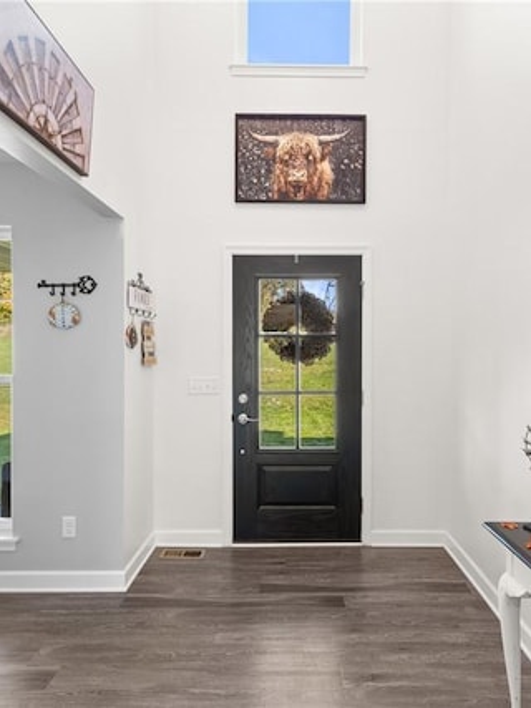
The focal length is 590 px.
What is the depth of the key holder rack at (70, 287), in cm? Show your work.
Opposite edges: (37, 288), (97, 282)
True span ≈ 34.4 cm
Apparent span = √((97 - 37)² + (288 - 282)²) = 60 px
Depth = focal length · true span / apparent span = 590 · 34.4 / 60 = 338.3 cm
